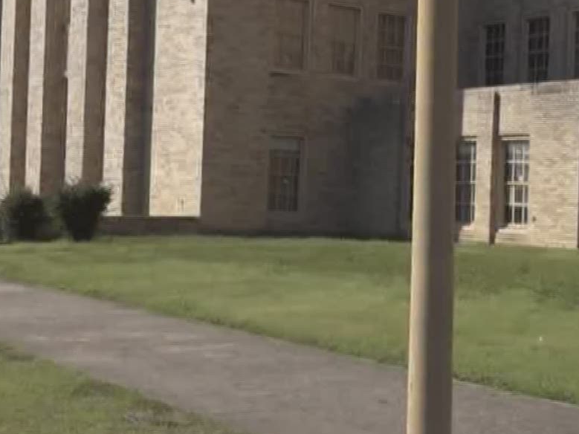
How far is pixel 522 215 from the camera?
27436 millimetres

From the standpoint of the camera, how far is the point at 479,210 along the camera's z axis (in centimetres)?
2837

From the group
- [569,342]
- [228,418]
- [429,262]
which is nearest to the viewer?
[429,262]

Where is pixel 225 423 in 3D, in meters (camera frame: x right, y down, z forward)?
(-0.45, 1.47, 8.32)

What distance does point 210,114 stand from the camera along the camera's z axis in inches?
1246

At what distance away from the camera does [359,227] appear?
33246 millimetres

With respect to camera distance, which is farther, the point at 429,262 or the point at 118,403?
the point at 118,403

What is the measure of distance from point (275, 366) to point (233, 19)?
22.0 m

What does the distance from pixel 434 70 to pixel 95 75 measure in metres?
37.7

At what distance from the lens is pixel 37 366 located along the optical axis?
10.8m

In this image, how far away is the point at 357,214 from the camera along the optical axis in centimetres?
3356

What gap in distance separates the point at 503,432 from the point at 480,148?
20731 millimetres

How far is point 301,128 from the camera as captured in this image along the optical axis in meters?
33.0

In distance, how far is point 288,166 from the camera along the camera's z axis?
33.2m

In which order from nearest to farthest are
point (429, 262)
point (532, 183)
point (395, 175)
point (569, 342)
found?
point (429, 262) < point (569, 342) < point (532, 183) < point (395, 175)

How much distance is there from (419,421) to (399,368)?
7849 millimetres

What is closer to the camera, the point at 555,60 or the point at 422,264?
the point at 422,264

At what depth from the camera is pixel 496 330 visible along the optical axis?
13363 millimetres

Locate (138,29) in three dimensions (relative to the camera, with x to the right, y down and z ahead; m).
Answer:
(-4.66, -5.85, 36.51)

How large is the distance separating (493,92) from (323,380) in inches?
734

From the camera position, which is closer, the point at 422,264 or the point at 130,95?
the point at 422,264

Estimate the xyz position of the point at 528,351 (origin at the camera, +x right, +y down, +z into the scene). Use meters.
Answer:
(2.43, 1.37, 11.57)

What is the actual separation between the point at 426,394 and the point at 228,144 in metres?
29.0
